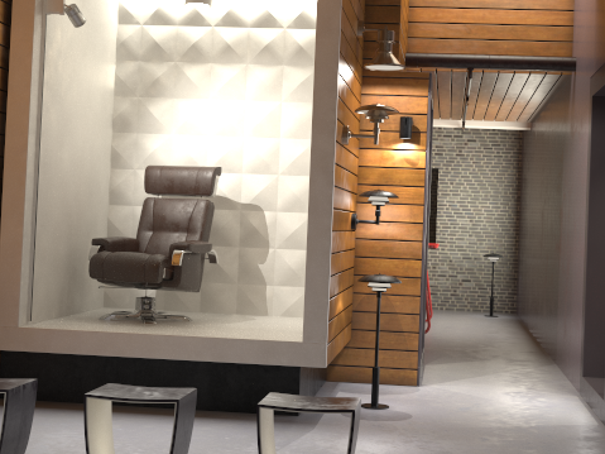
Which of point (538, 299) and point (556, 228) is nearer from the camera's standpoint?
point (556, 228)

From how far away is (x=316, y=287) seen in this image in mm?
6584

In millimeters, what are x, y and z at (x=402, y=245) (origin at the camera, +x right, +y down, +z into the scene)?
(737, 139, 8239)

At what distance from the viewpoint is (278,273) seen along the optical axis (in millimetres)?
8311

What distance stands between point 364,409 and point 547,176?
5120 mm

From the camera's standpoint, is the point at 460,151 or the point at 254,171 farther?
the point at 460,151

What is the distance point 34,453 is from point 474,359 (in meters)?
5.37

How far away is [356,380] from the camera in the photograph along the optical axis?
828 centimetres

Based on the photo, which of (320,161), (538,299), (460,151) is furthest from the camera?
(460,151)

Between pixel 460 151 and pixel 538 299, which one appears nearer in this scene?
pixel 538 299

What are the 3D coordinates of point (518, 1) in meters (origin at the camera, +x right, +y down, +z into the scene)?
(1.86, -1.93, 9.50)

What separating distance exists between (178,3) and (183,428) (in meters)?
4.33

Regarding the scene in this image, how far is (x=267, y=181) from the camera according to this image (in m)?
8.32

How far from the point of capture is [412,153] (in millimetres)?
8231

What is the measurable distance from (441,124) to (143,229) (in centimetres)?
710

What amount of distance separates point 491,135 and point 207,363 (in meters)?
9.84

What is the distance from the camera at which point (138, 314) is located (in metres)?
7.59

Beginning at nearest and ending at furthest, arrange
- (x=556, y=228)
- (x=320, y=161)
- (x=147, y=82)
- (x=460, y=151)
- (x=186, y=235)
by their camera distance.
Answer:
(x=320, y=161)
(x=186, y=235)
(x=147, y=82)
(x=556, y=228)
(x=460, y=151)

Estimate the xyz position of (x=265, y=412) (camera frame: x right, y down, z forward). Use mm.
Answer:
(-158, 805, 4905)

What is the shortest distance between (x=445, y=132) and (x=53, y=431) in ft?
35.3

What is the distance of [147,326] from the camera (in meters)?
7.13

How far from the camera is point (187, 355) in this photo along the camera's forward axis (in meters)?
6.68

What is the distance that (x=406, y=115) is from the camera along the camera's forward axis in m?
8.24
